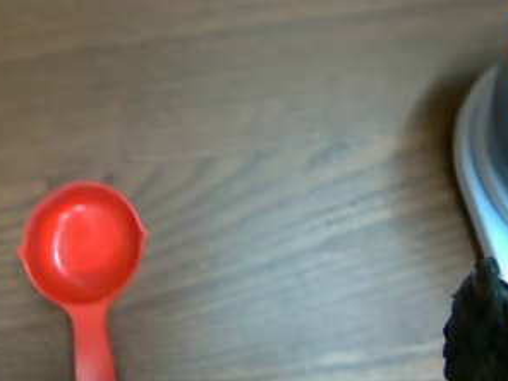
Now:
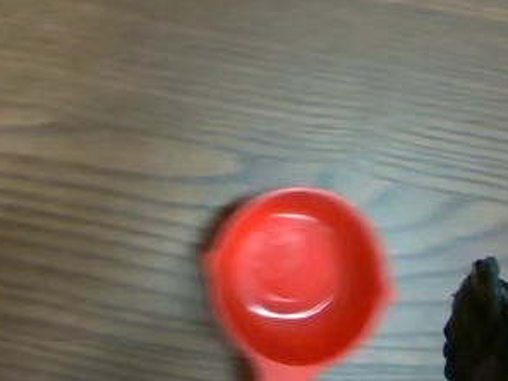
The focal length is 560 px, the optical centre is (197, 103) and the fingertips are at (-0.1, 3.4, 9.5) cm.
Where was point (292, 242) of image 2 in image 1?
[79, 225]
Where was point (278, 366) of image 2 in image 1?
[80, 308]
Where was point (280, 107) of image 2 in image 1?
[68, 138]
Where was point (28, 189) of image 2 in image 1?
out of view
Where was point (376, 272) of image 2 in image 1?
[139, 228]
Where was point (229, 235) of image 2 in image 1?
[33, 233]
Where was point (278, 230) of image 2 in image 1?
[68, 220]
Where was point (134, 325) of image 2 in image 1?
out of view
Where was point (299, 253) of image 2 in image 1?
[85, 230]
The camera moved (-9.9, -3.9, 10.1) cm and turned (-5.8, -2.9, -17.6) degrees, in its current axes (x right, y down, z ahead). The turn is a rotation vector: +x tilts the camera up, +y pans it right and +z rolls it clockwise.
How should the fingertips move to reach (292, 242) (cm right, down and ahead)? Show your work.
In image 1: (79, 225)
Lens distortion: small
Corrected for the turn = (79, 225) rotated by (5.8, 2.9, 17.6) degrees = (87, 131)
Parallax in x = 87 − 292 = -205 px
Pixels from centre = 87 − 197 = -110 px
Depth = (focal length × move right − pixels from centre × move ahead) ÷ parallax = (560 × (-9.9) − (-110) × 10.1) ÷ (-205) = (-5544 − (-1111)) ÷ (-205) = -4433 ÷ (-205) = 21.6 cm
Right of the camera = (x − centre x) × depth ÷ focal length = (292 − 197) × 21.6 ÷ 560 = 3.7 cm
Down from the camera = (y − centre y) × depth ÷ focal length = (242 − 103) × 21.6 ÷ 560 = 5.4 cm
From the fingertips = (right, down, depth) − fingertips = (3.7, 5.4, 21.6) − (-0.1, 3.4, 9.5) = (3.8, 2.0, 12.1) cm
Between the fingers? no
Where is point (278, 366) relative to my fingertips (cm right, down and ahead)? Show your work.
In image 1: (80, 308)
Lens distortion: small
Corrected for the turn = (80, 308) rotated by (5.8, 2.9, 17.6) degrees = (66, 206)
Parallax in x = 66 − 278 = -212 px
Pixels from centre = 66 − 197 = -131 px
Depth = (focal length × move right − pixels from centre × move ahead) ÷ parallax = (560 × (-9.9) − (-131) × 10.1) ÷ (-212) = (-5544 − (-1323.1)) ÷ (-212) = -4220.9 ÷ (-212) = 19.9 cm
Right of the camera = (x − centre x) × depth ÷ focal length = (278 − 197) × 19.9 ÷ 560 = 2.9 cm
Down from the camera = (y − centre y) × depth ÷ focal length = (366 − 103) × 19.9 ÷ 560 = 9.3 cm
From the fingertips = (right, down, depth) − fingertips = (2.9, 9.3, 19.9) − (-0.1, 3.4, 9.5) = (3.0, 5.9, 10.4) cm
Between the fingers? no
